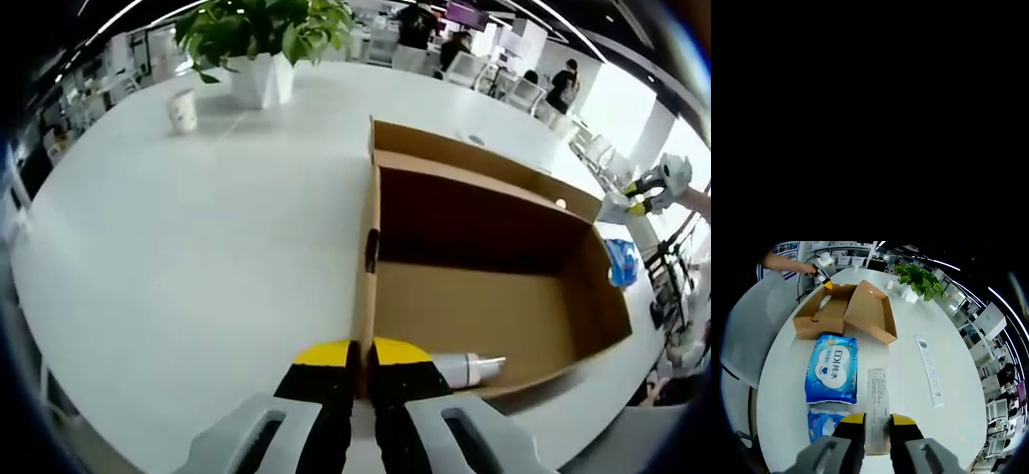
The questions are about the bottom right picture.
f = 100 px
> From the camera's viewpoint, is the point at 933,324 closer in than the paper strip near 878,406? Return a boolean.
False
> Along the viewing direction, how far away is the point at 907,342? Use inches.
Its depth is about 14.6 in.
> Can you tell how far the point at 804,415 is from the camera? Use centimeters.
I'd estimate 17.0 cm.
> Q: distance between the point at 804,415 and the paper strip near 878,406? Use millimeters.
My estimate is 195 mm.
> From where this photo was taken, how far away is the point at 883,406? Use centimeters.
11.0 cm or so.
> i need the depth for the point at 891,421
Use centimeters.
Close to 9.6 cm.
